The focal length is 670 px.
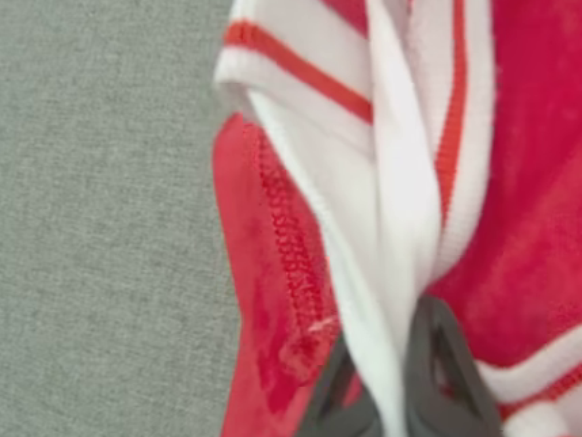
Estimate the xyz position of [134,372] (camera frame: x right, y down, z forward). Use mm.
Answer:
(-45, 45, 200)

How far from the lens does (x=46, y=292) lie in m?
0.23

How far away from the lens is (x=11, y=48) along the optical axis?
28.5 cm

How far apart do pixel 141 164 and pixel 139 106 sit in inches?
0.84

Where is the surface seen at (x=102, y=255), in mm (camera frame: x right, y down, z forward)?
(-59, 12, 220)

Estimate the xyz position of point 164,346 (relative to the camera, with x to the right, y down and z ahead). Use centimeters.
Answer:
(-3.6, 3.7, 19.6)

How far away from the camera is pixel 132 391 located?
199mm

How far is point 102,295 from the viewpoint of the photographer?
0.21m

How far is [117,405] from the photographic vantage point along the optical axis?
0.20 m

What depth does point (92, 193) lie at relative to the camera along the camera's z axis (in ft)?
0.75

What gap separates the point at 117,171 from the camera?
0.23m

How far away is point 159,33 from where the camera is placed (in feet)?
0.77

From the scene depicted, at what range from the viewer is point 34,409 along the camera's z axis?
0.734 feet
